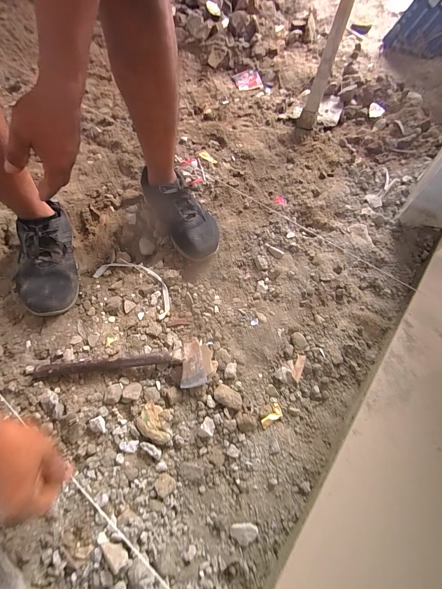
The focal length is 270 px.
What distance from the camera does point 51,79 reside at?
300 mm

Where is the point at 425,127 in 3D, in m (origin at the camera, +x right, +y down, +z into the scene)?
(0.589, -0.483, 0.767)

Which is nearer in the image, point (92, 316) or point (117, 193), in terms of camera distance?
point (92, 316)

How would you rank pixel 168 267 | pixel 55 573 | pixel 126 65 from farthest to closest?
pixel 168 267 → pixel 126 65 → pixel 55 573

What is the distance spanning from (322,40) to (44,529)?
163.5 centimetres

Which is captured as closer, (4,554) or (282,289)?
(4,554)

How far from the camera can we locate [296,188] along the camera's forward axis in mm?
717

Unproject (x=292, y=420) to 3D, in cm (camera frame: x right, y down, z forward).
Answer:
(12.2, 21.3, 45.0)

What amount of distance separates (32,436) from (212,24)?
1.447m

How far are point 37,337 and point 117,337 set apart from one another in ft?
0.461

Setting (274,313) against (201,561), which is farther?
(274,313)

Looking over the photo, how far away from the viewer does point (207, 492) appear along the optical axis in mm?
400

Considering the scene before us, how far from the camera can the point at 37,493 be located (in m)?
0.291

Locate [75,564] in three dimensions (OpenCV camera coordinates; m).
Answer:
(-0.189, 0.351, 0.346)

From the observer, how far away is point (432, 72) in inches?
37.82

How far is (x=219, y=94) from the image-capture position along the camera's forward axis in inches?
37.61

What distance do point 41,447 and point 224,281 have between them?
40.4cm

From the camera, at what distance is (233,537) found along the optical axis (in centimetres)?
36.8

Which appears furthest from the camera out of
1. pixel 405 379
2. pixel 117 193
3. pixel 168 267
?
pixel 117 193

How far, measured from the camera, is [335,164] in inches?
29.68

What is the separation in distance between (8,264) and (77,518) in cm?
49.9

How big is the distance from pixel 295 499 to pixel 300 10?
1750 mm

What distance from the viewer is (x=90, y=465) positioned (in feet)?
1.298
